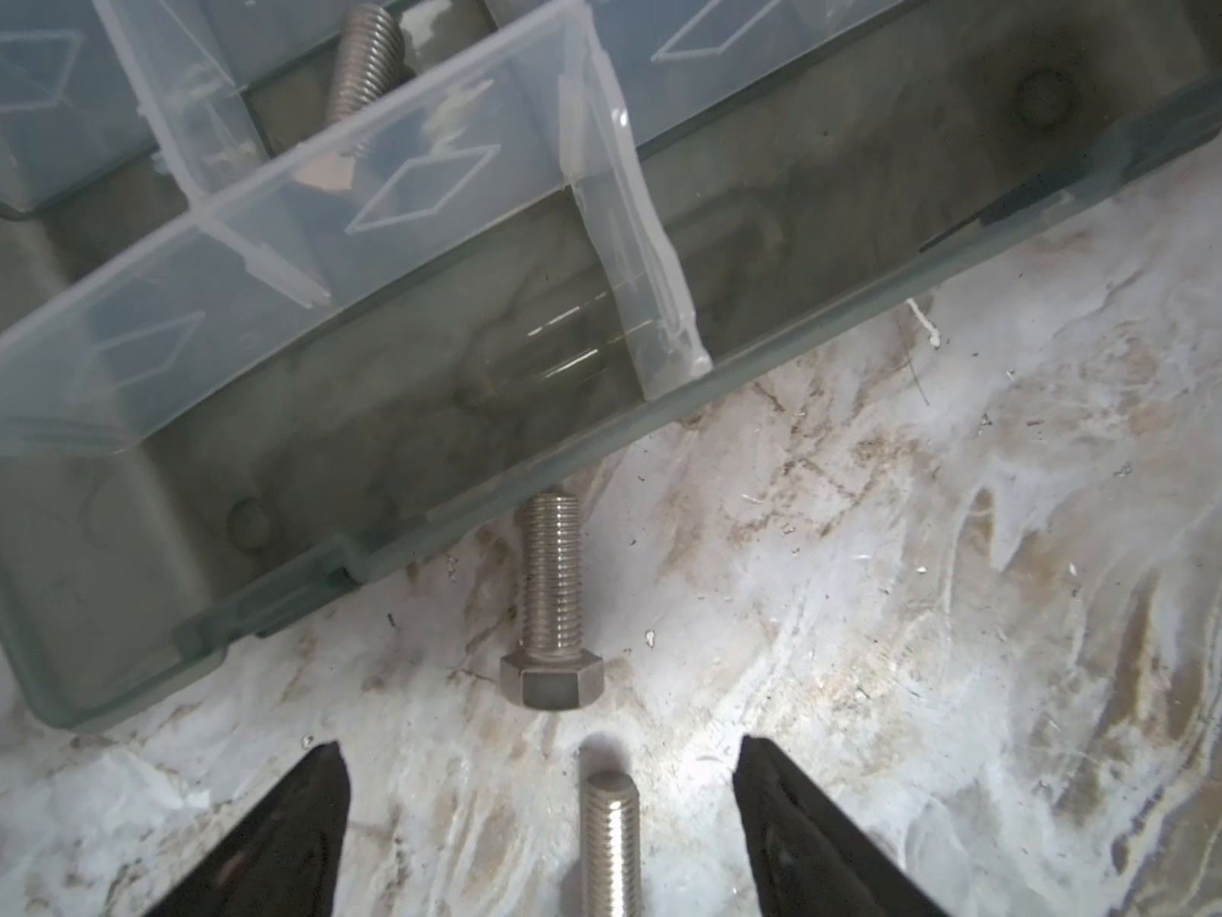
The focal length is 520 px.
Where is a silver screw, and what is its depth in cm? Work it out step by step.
Location: (609, 791)
Edge pixels: (580, 844), (639, 843)
Size in the image = sqrt((639 - 580)**2 + (844 - 843)**2) = 59 px
Real size ~ 1.6 cm
Distance from the camera = focal length * real size / size in the image = 520 * 1.6 / 59 = 14.1 cm
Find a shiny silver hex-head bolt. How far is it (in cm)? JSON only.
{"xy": [552, 676], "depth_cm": 12.4}
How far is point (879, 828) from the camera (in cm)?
14.5
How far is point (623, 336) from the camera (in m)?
0.14
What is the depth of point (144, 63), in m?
0.09
